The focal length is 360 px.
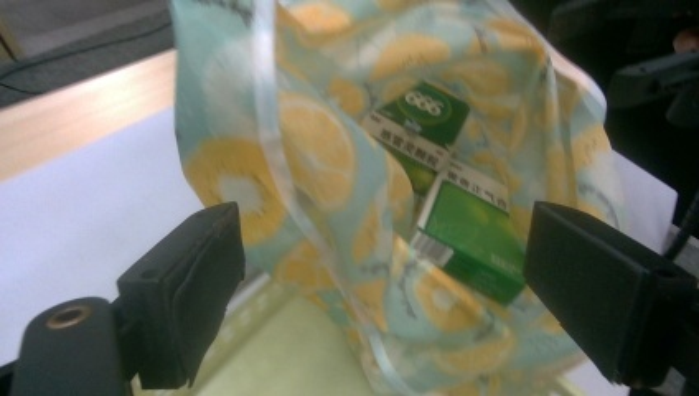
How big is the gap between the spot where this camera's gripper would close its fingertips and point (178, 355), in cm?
6.7

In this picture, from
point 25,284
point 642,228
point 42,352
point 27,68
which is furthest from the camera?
point 27,68

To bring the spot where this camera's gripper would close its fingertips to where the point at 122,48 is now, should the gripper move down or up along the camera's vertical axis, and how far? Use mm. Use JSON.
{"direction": "up", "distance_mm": 582}

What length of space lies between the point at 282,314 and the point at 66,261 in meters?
0.168

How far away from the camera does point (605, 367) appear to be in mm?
71

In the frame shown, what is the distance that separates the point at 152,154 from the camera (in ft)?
1.102

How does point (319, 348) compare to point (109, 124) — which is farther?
point (109, 124)

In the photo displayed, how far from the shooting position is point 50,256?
26.9cm

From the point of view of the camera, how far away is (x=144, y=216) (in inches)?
11.90

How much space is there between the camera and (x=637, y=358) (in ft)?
0.215

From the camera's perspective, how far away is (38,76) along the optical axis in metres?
1.198

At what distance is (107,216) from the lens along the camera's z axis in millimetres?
295

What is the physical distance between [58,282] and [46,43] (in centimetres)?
148.8

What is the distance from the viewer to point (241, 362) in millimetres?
254

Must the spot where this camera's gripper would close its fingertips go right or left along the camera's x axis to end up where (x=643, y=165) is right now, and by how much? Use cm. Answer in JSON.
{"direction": "right", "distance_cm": 40.5}

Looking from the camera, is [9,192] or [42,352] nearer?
[42,352]

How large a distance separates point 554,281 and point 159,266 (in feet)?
0.285

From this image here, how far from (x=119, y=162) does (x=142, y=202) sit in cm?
4.9

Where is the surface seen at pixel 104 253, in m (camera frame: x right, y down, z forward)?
(-0.192, 0.043, 0.279)

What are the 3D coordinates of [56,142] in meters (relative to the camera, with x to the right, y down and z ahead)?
(-0.279, -0.053, 0.337)

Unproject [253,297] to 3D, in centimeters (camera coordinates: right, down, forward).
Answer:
(-6.4, 6.6, 23.8)

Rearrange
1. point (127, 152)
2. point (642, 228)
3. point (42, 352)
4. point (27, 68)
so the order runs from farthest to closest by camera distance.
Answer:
point (27, 68) > point (642, 228) > point (127, 152) > point (42, 352)

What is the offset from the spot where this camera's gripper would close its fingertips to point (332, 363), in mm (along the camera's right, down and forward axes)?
(-23, 116, 152)

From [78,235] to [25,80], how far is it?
4.295 ft

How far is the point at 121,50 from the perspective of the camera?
1.357 m

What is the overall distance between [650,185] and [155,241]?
584mm
